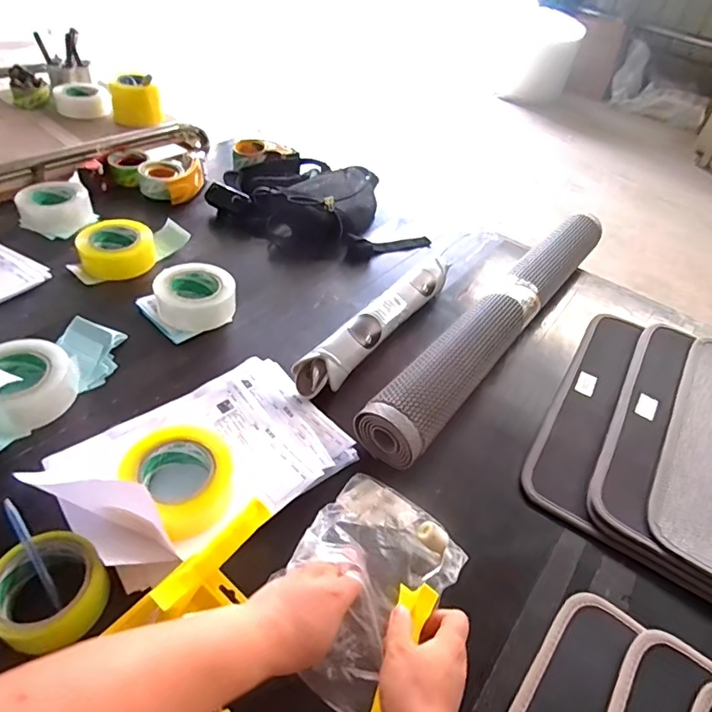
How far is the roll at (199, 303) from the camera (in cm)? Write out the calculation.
Opposite edges: (153, 294), (236, 294)
Actual size: about 13.3 cm
Size in the image = 236 - 153 = 83 px
Focal length: about 500 px
Distance = focal length * actual size / size in the image = 500 * 13.3 / 83 = 80.1 cm
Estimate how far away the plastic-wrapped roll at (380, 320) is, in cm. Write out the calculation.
Opposite edges: (297, 389), (449, 266)
Actual size: about 31.9 cm
Size in the image = sqrt((449 - 297)^2 + (389 - 266)^2) = 196 px
Distance = focal length * actual size / size in the image = 500 * 31.9 / 196 = 81.4 cm
